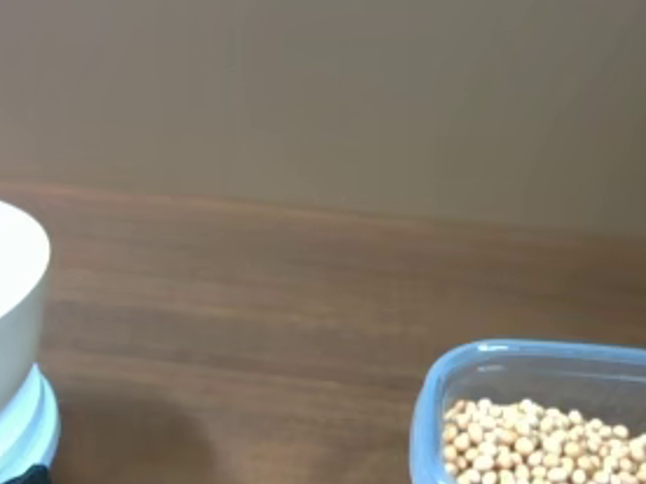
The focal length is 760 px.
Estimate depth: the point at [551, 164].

596 mm.

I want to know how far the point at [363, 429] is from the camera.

393 mm.

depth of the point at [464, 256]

575 mm.

